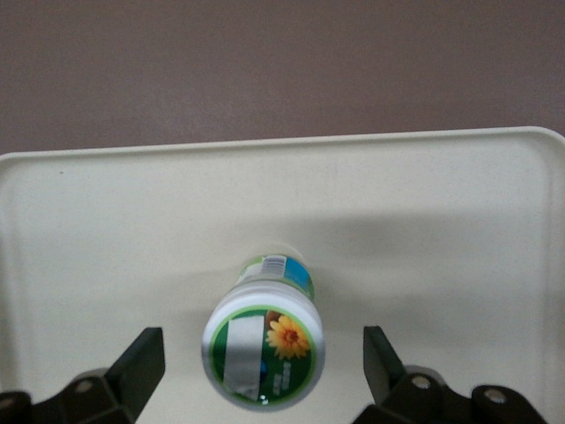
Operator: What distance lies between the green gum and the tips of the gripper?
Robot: approximately 0.5 inches
